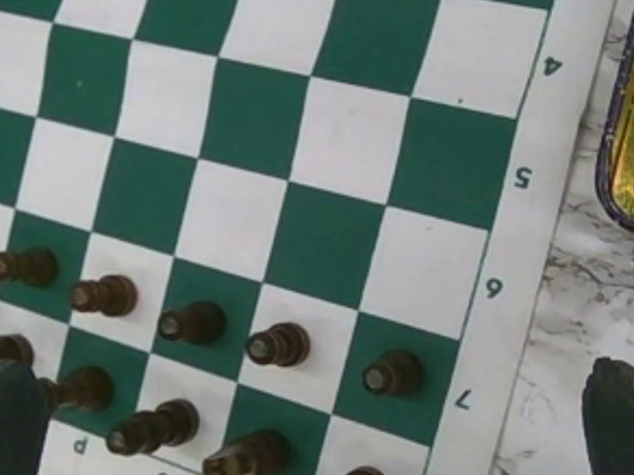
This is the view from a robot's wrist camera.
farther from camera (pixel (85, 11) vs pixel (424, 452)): pixel (85, 11)
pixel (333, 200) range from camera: 32.7 cm
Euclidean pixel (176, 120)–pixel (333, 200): 6.9 cm
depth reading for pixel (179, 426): 33.5 cm
